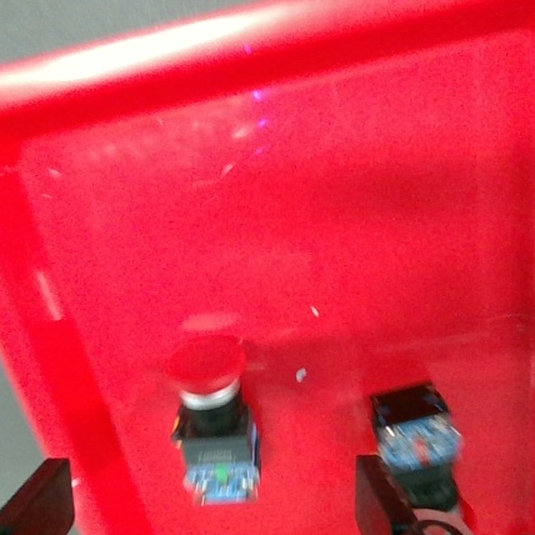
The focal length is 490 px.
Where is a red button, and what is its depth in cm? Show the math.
Position in the image: (208, 363)
Edges: (170, 379), (242, 350)
Size in pixels = sqrt((242 - 170)**2 + (379 - 350)**2) = 78 px
Real size ~ 4.0 cm
Depth = focal length * real size / size in pixels = 490 * 4.0 / 78 = 25.1 cm
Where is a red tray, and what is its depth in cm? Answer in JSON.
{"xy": [385, 193], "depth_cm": 20.6}
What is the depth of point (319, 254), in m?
0.218
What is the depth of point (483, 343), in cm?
23.1
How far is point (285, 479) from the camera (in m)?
0.269
